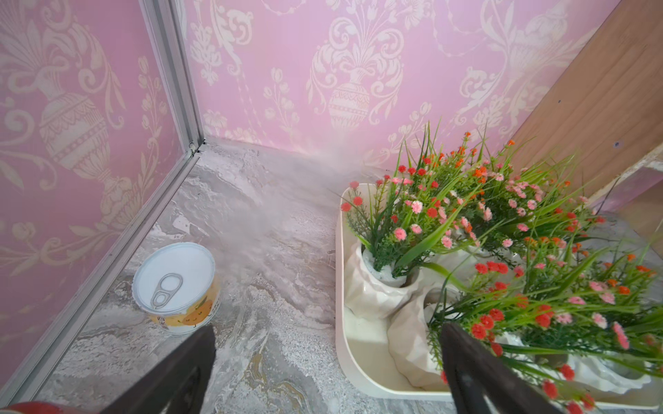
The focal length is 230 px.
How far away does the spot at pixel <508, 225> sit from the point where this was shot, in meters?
Roughly 0.29 m
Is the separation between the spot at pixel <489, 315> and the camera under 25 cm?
Yes
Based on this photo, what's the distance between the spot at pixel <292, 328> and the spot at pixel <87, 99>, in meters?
Roughly 0.37 m
